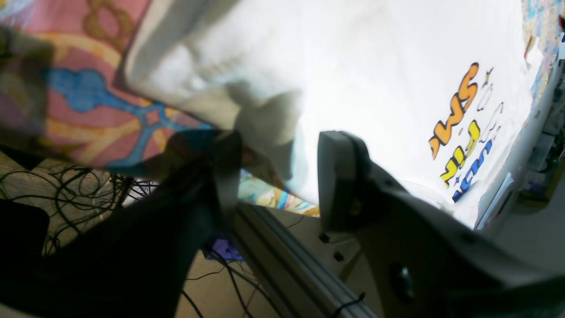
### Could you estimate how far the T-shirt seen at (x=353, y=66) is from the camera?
13.6 cm

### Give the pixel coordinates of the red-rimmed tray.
I don't see any red-rimmed tray in this image.

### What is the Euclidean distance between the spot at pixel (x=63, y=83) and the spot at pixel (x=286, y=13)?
8.3 cm

